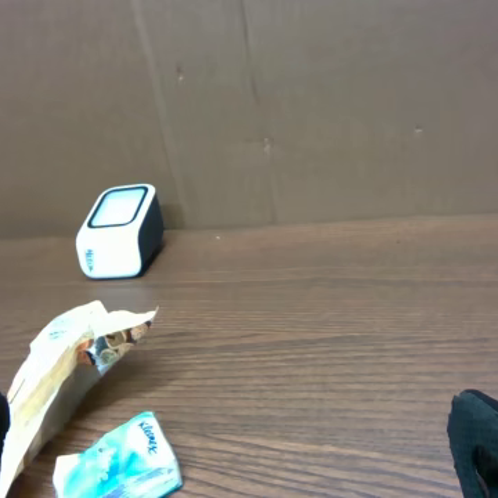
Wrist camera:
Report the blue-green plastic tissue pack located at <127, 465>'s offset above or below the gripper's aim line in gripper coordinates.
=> down 0.172 meters
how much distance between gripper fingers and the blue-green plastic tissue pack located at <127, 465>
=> 0.226 meters
